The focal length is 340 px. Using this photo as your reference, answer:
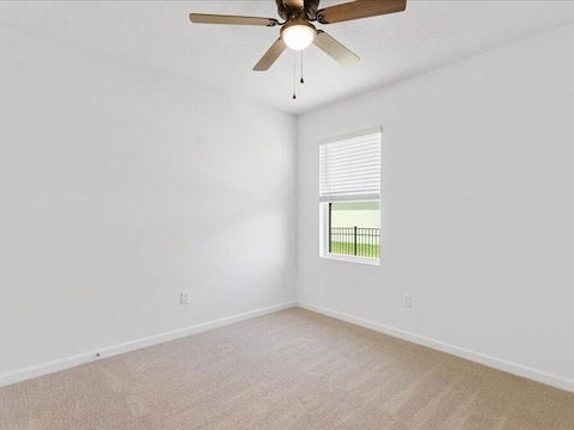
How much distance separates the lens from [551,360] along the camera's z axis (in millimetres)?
2337

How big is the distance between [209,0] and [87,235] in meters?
2.06

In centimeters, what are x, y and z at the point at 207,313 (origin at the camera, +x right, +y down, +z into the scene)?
(-83, 104, 365)

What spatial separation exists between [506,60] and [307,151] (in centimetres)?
233

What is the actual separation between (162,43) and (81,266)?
1.92 m

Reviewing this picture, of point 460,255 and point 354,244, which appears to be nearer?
point 460,255

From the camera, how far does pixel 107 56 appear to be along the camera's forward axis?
301 cm

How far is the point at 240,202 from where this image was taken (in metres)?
3.94

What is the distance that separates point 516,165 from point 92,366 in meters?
3.70

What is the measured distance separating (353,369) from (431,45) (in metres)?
2.65

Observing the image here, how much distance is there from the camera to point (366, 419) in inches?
79.2

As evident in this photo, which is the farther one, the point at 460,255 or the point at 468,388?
the point at 460,255

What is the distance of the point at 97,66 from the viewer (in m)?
2.97

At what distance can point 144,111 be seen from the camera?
10.6 feet

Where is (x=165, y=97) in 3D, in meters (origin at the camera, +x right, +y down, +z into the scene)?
(-1.16, -1.14, 3.36)

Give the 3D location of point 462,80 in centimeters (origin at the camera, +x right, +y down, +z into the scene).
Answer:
(153, -117, 285)

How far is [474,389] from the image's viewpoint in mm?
2298

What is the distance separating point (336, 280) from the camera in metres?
3.96

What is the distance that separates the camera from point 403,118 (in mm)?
3287

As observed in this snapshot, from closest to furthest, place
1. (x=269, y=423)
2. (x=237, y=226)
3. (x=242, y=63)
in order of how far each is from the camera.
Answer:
(x=269, y=423), (x=242, y=63), (x=237, y=226)

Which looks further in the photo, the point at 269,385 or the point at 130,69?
the point at 130,69

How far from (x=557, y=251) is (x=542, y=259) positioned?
117mm

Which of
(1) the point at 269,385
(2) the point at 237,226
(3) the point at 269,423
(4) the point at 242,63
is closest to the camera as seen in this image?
(3) the point at 269,423
